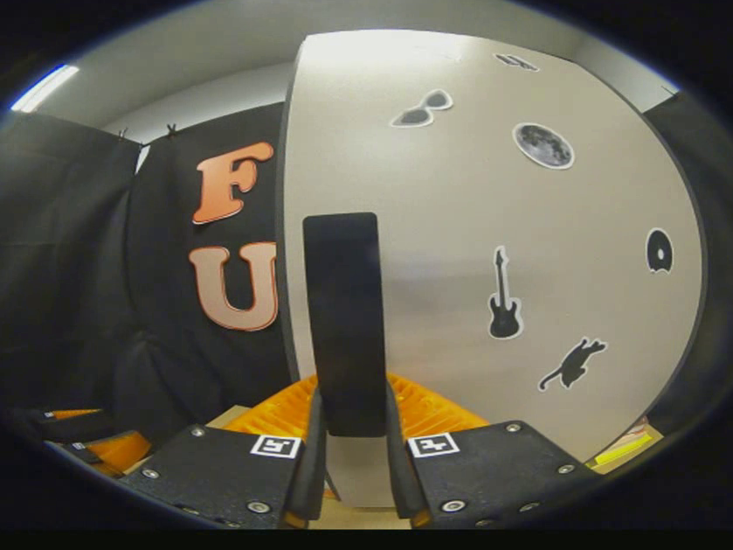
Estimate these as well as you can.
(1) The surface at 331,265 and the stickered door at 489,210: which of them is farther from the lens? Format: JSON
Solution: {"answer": "stickered door at 489,210"}
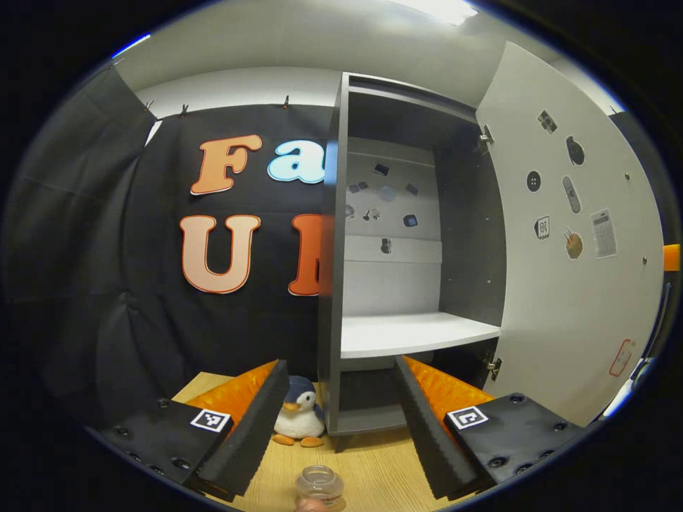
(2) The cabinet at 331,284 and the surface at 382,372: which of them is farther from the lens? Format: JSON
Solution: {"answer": "surface at 382,372"}
